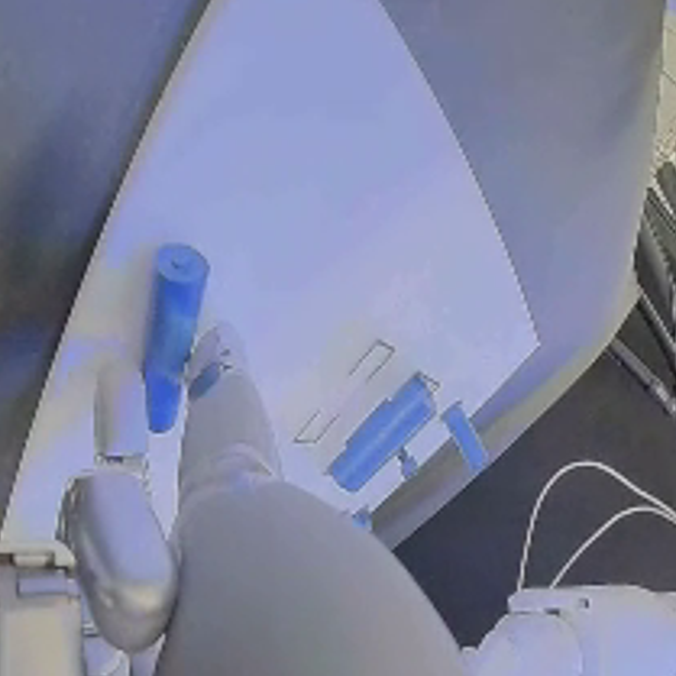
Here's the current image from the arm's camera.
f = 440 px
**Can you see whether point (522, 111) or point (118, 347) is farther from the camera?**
Point (522, 111).

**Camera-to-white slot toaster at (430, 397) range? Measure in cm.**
White slot toaster not visible.

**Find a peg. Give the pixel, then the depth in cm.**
(173, 338), 11.0 cm

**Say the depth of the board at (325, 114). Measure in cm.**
11.6 cm.

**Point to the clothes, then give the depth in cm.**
No clothes in this image.

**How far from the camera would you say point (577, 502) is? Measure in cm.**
73.4 cm.

